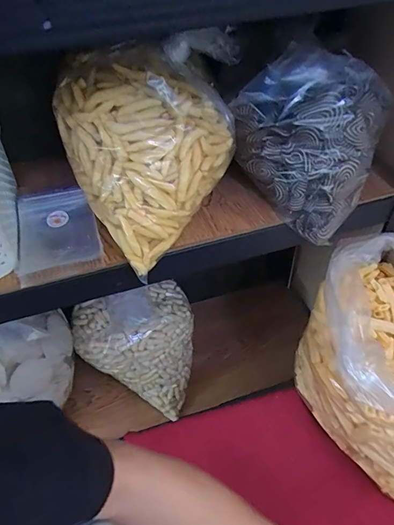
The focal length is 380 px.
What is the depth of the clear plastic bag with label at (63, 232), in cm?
51.2
